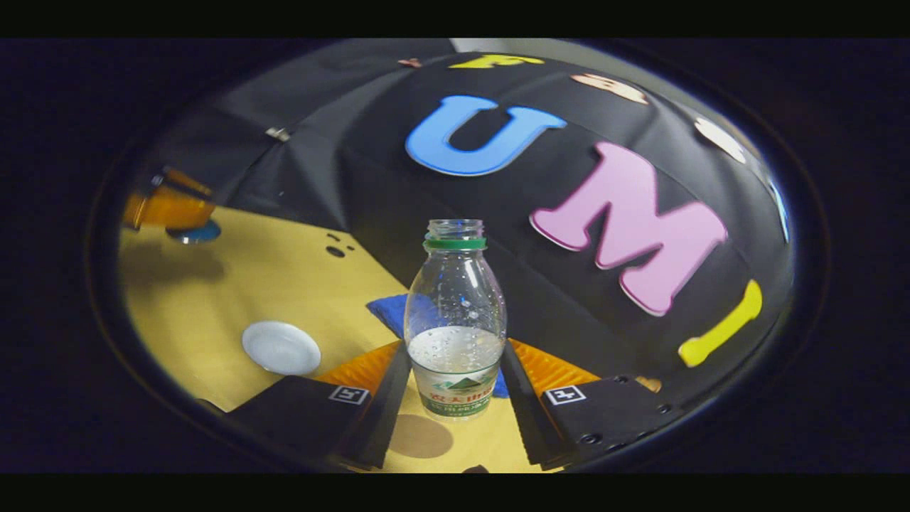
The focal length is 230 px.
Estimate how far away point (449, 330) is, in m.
0.117
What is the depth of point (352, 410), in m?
0.065
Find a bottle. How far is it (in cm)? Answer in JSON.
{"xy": [456, 304], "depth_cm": 11.7}
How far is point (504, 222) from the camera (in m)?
0.495
